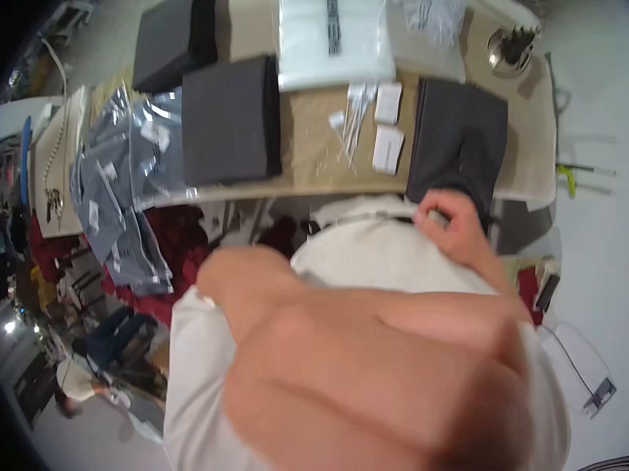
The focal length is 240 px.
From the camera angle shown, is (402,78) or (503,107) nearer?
(503,107)

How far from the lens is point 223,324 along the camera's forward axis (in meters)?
0.121

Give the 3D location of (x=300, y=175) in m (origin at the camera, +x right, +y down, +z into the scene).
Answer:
(-0.040, -0.160, 0.634)

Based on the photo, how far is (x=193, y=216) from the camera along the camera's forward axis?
3.050 ft

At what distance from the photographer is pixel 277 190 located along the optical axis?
657 mm

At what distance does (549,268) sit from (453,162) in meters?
0.677

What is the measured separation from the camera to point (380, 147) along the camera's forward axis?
576 millimetres

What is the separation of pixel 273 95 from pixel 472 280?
58.8 cm

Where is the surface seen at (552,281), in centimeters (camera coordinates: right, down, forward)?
(97.3, 18.9, 62.7)

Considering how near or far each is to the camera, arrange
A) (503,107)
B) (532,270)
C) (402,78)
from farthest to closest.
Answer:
(532,270)
(402,78)
(503,107)

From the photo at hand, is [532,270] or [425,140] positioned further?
[532,270]

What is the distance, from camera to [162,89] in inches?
20.90

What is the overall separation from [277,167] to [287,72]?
26.2 centimetres

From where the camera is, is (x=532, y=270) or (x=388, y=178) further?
(x=532, y=270)

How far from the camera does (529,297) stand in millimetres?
681

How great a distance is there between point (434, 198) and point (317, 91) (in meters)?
0.448

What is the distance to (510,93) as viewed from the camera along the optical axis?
1.446 feet

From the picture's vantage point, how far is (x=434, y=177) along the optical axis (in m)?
0.497

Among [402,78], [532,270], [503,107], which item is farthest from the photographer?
[532,270]

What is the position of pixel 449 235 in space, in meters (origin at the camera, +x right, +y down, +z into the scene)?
(0.169, -0.001, 0.274)

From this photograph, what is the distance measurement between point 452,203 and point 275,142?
0.461m

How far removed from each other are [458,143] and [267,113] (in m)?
0.458

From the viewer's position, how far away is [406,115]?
541 millimetres
